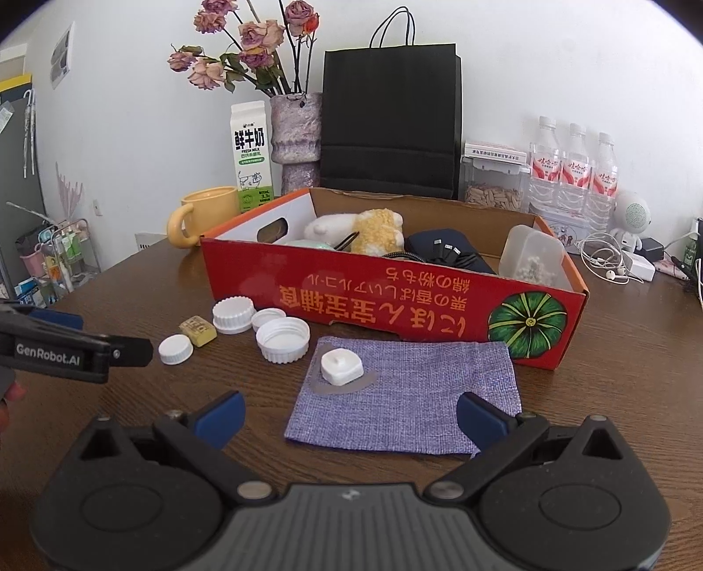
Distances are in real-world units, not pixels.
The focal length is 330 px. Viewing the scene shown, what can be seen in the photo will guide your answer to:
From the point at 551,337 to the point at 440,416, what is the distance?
0.104 m

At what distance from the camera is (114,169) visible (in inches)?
39.63

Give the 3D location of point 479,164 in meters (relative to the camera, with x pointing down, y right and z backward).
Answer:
(-0.237, 0.198, -0.442)

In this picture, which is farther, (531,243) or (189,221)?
(189,221)

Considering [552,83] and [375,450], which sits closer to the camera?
[375,450]

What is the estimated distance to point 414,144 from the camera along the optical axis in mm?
496

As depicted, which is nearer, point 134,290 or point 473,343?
point 473,343

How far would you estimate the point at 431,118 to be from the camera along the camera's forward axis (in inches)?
18.02

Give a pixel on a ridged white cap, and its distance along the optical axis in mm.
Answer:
(233,314), 266 mm

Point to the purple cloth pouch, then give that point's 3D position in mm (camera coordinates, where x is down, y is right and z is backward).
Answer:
[409,395], at (51, 37, -206)

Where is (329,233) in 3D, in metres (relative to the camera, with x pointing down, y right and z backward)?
(-0.098, -0.027, -0.374)

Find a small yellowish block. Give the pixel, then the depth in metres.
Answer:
(198, 330), 0.255 metres

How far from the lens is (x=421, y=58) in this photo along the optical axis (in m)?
0.410

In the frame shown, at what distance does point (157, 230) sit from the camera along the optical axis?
41.70 inches

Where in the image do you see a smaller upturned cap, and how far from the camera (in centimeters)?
(268, 317), 27.6 centimeters

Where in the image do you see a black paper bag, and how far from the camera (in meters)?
(391, 123), 0.493 meters

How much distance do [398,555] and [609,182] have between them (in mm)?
660

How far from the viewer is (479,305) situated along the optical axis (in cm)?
21.7

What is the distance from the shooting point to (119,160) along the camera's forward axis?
971mm

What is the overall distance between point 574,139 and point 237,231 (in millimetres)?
590

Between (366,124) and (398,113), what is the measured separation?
63mm

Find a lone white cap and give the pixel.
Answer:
(176, 349)

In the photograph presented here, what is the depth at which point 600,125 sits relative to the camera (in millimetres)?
405
